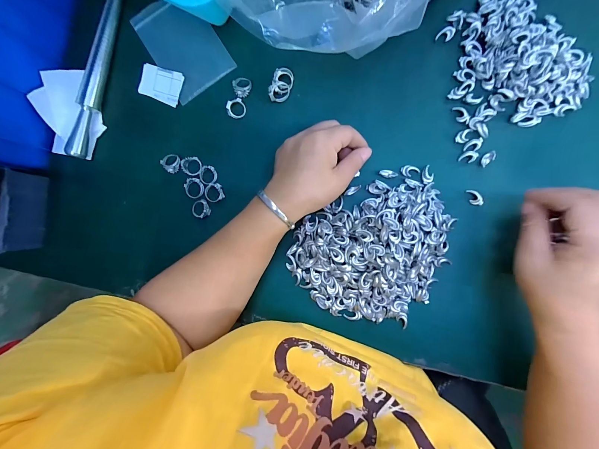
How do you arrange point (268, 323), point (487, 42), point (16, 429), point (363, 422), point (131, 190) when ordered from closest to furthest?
point (16, 429) → point (363, 422) → point (268, 323) → point (487, 42) → point (131, 190)

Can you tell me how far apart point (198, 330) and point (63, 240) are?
25.2 centimetres

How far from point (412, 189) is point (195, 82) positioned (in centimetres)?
28.3

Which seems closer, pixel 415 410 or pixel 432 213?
pixel 415 410

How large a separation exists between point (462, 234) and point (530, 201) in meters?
0.07

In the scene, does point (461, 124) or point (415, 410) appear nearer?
point (415, 410)

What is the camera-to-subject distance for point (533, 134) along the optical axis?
296 millimetres

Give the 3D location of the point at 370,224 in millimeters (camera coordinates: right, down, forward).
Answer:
(76, 0, 294)

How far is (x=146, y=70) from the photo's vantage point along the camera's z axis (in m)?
0.33

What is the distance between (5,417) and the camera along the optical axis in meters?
0.12

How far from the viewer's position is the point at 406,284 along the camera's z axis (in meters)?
0.30

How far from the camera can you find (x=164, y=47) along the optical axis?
1.064 ft

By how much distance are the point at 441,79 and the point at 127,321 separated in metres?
0.39

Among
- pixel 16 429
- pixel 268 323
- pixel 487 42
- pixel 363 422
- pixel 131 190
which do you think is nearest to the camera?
pixel 16 429

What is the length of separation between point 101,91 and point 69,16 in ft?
0.35

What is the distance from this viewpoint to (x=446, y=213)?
30.2 cm

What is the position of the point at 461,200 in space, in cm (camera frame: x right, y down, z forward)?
(17.8, -2.6, 30.1)

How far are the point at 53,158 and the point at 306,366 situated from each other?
1.303 feet

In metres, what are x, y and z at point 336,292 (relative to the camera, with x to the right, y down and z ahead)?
(0.041, 0.074, 0.297)

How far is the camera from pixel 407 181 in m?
0.30

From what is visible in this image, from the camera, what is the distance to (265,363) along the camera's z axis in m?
0.20

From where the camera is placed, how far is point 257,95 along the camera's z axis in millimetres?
320

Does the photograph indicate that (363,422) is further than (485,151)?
No
